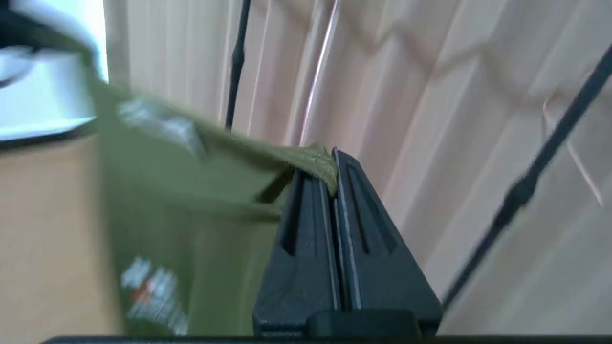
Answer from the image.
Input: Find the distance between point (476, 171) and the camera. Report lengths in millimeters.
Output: Point (476, 171) sits 721 mm from the camera.
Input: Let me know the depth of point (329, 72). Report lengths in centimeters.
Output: Point (329, 72) has a depth from the camera of 84.5 cm.
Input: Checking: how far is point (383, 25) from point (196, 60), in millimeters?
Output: Going straight from point (383, 25) to point (196, 60) covers 796 mm.
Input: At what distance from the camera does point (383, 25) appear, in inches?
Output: The range from the camera to point (383, 25) is 29.2 in.
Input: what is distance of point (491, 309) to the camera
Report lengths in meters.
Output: The distance between the lens and point (491, 309) is 0.768 m.
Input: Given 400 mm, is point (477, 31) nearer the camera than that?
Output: Nope.
